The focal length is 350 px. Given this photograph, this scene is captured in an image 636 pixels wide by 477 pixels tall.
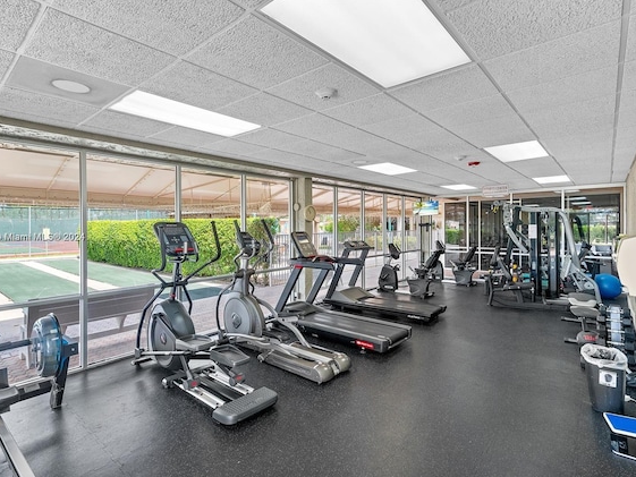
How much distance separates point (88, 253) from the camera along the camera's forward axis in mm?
3947

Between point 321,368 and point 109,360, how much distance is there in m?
2.52

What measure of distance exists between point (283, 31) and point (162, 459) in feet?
8.98

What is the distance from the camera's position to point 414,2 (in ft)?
5.49

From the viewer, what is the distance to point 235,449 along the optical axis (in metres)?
2.38

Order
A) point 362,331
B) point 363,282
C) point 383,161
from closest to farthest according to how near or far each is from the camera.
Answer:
point 362,331 → point 383,161 → point 363,282

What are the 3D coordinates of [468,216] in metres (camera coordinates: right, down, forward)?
(4.58, -0.66, 10.87)

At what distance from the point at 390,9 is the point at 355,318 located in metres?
4.12

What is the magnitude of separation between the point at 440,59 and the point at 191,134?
2.64 metres

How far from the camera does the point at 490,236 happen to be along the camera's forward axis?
1079cm

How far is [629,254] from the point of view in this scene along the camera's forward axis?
2351mm

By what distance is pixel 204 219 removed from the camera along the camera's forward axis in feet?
17.9

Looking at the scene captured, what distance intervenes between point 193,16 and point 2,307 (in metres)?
3.36

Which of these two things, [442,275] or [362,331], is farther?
[442,275]

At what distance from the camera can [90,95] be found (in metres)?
2.63

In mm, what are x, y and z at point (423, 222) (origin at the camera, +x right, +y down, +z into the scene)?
(3248, -495, 10985)

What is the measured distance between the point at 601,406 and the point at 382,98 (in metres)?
3.02

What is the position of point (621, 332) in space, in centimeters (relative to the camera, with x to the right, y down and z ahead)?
(294, 91, 353)

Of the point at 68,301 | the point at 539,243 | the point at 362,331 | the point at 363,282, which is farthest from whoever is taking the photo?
the point at 363,282

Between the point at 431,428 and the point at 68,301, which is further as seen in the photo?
the point at 68,301

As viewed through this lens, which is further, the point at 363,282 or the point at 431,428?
the point at 363,282

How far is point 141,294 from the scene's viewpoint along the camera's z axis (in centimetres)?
440

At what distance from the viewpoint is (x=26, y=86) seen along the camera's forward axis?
2.43m
